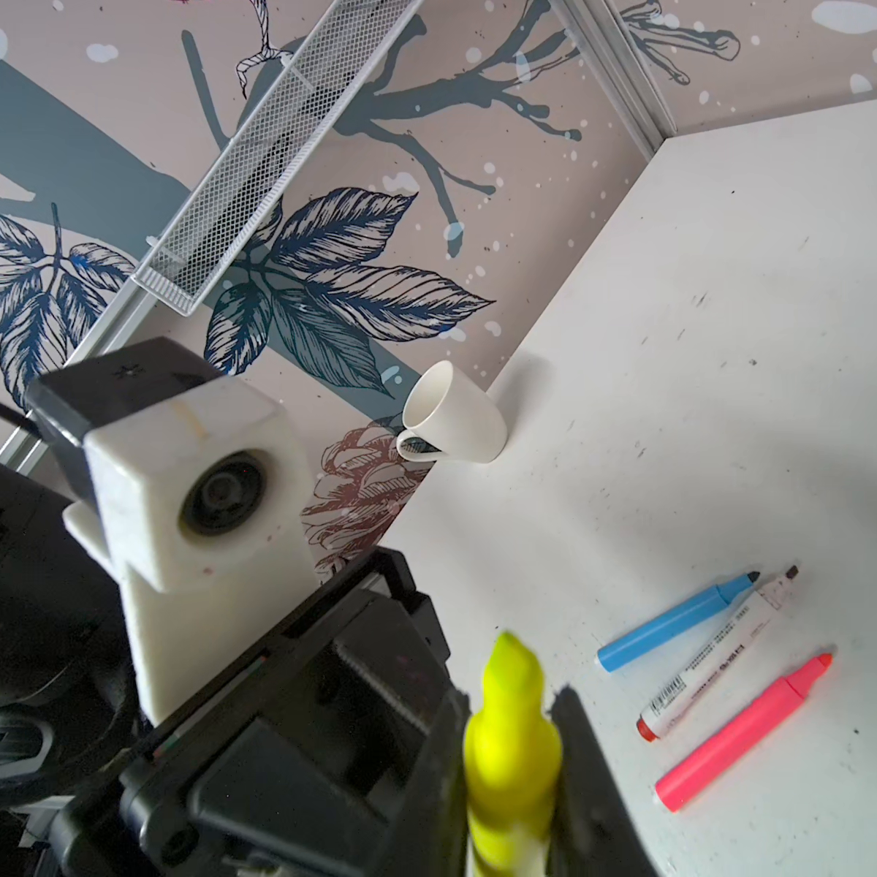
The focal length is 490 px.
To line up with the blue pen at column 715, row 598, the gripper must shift right.
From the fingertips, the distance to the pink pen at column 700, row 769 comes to 24 centimeters.
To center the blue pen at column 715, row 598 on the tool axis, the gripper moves 13 centimeters right and 14 centimeters down.
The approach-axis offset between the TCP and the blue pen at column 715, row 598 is 17 centimeters.
